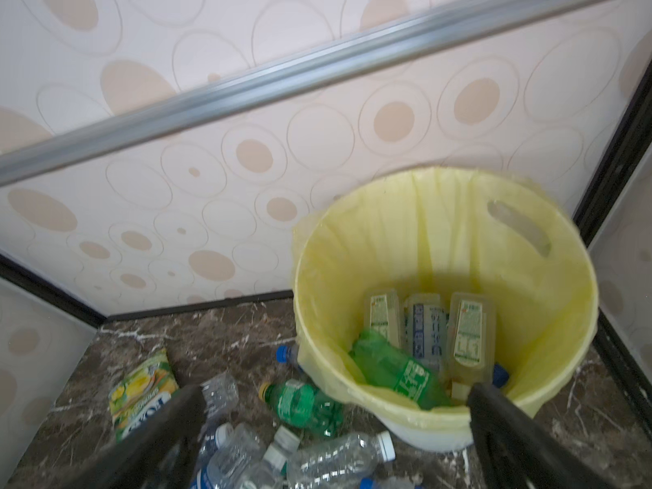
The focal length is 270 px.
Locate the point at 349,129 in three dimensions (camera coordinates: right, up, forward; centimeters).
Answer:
(3.7, 16.0, 40.4)

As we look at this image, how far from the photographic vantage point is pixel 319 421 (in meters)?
0.41

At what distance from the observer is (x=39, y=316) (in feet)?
2.33

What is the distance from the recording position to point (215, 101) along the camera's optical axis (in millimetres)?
356

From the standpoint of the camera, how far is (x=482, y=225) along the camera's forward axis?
1.126ft

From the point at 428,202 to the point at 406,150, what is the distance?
0.10 m

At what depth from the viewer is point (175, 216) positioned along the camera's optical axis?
551 mm

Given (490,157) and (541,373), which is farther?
(490,157)

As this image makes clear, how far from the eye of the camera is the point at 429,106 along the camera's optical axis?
37.2cm

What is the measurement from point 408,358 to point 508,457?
28.8 cm

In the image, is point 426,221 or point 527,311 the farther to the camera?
point 426,221

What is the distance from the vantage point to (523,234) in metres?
0.30

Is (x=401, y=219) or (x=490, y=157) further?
(x=490, y=157)

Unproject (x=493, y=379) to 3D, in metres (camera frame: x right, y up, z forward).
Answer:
(0.232, -0.174, 0.369)

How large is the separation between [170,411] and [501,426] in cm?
9.4

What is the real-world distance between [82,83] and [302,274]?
38.8 cm

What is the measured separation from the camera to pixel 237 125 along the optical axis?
1.348 ft
